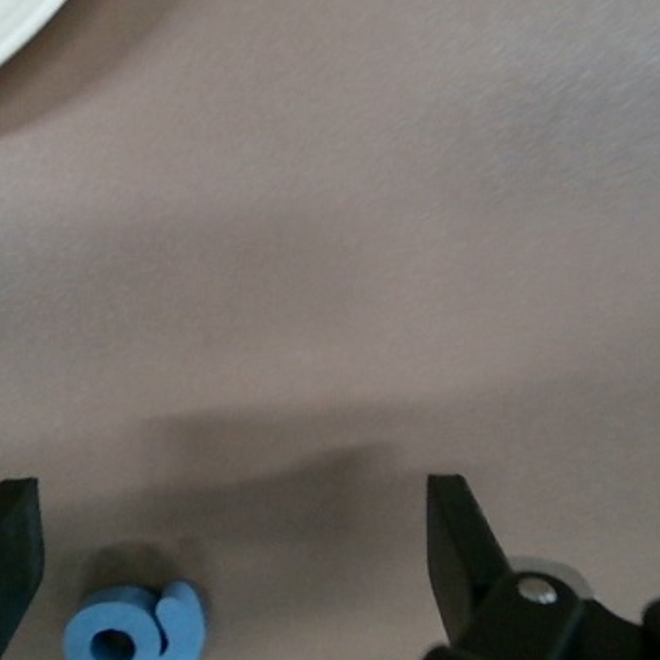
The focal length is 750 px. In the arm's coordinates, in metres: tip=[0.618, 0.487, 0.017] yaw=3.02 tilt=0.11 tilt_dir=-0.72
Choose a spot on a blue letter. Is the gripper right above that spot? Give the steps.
Blue letter: pixel (136, 637)
Where the gripper would land: (243, 468)
Gap right in the picture ≈ -0.025 m
Gap up in the picture ≈ -0.039 m
Picture right, in the arm's axes = (cos(yaw), sin(yaw)) = (cos(3.02), sin(3.02)) = (-0.993, 0.121)
Picture up, in the arm's axes = (-sin(yaw), cos(yaw)) = (-0.121, -0.993)
Move = gap right × picture right + gap up × picture up = -0.025 × (-0.993, 0.121) + (-0.039) × (-0.121, -0.993) = (0.030, 0.036) m
New position = tip + move = (0.618, 0.487) + (0.030, 0.036) = (0.648, 0.523) m
Length of the move = √(0.030² + 0.036²) = 0.047 m
Lined up (within 0.02 m)? 0.047 ≥ 0.02, so no
